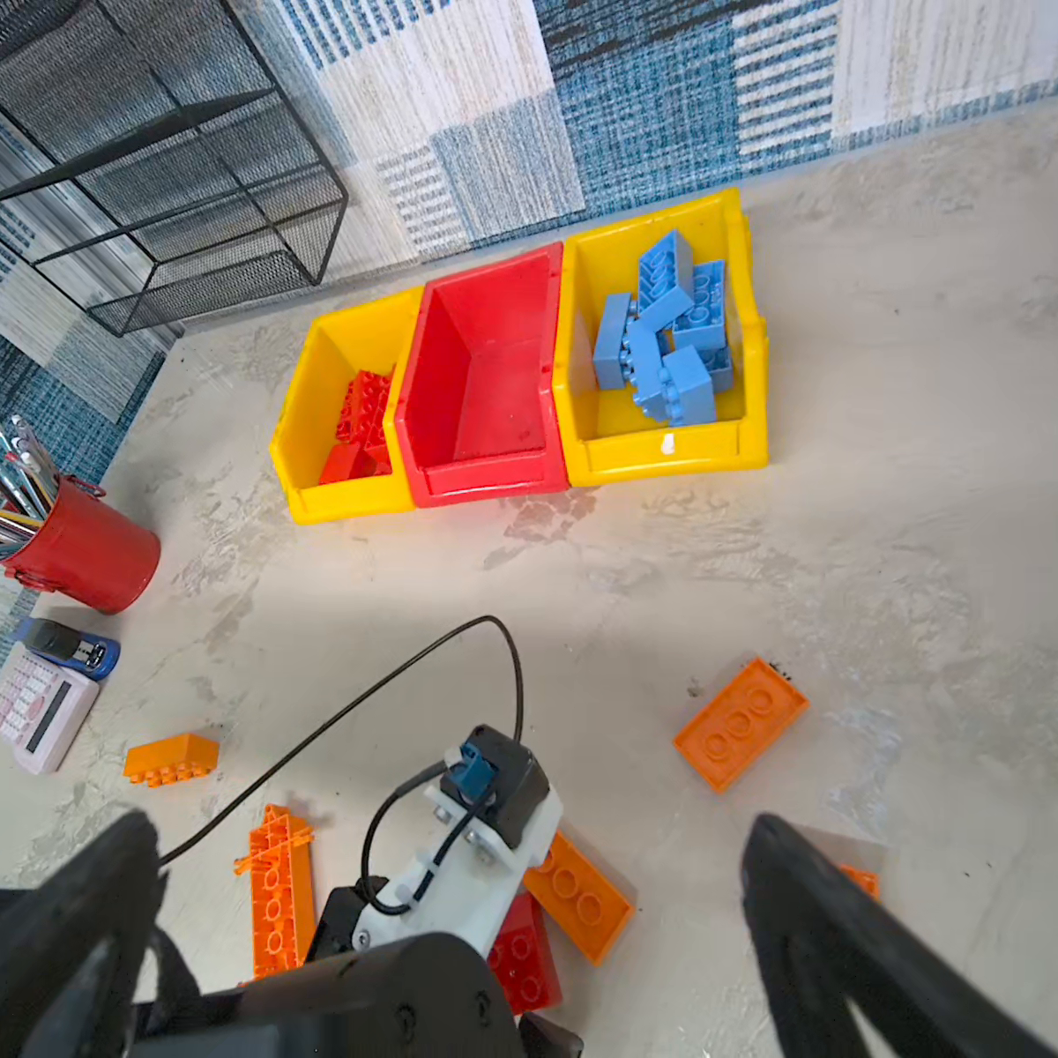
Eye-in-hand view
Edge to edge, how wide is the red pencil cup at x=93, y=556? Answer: Roughly 10.9 centimetres.
